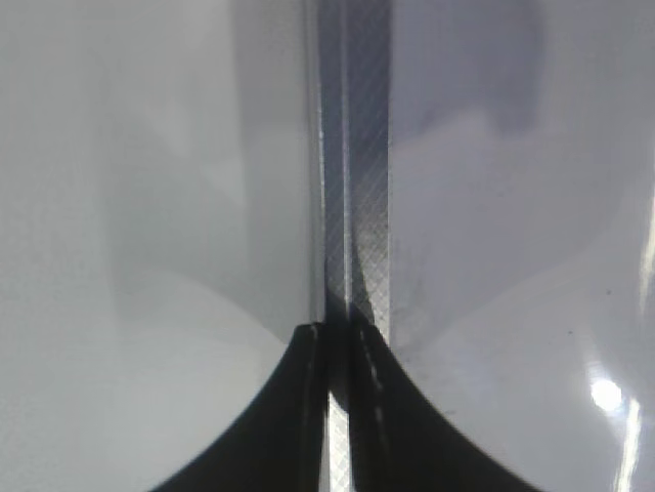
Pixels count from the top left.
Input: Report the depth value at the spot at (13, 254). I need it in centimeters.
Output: 10.4 cm
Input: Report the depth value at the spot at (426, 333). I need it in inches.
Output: 5.0 in
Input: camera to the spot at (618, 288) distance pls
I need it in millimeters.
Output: 133 mm
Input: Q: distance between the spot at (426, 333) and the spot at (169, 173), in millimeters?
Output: 73 mm
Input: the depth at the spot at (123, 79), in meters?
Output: 0.100 m
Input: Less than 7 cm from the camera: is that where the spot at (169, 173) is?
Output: Nope
